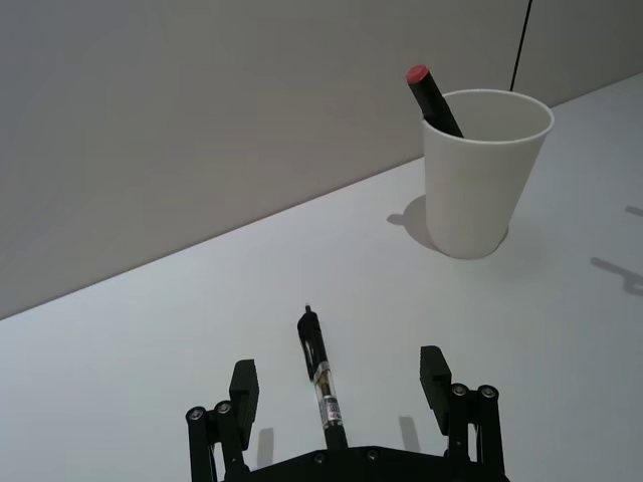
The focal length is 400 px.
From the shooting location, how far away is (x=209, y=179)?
1.122 ft

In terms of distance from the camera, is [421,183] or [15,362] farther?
[421,183]

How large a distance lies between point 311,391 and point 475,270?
161 millimetres

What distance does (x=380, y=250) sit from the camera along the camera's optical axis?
34.7 cm

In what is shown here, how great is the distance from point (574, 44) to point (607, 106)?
97 mm

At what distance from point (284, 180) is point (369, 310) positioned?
154mm

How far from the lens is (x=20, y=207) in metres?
0.28

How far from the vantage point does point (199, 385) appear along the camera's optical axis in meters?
0.27

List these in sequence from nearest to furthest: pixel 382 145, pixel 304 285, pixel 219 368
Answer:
1. pixel 219 368
2. pixel 304 285
3. pixel 382 145

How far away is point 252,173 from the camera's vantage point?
0.36 meters

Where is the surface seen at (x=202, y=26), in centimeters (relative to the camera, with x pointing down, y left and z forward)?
(-14.6, 8.5, 27.5)

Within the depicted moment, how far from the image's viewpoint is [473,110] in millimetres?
312

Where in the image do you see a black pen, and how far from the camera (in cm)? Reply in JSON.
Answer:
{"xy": [312, 342], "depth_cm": 26.8}

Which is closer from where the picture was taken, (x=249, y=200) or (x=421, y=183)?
(x=249, y=200)

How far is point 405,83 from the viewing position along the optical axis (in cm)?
38.6

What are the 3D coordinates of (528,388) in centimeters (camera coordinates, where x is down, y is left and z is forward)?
(9.5, -12.8, 24.4)

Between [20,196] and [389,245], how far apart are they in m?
0.28

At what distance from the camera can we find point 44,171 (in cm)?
27.6
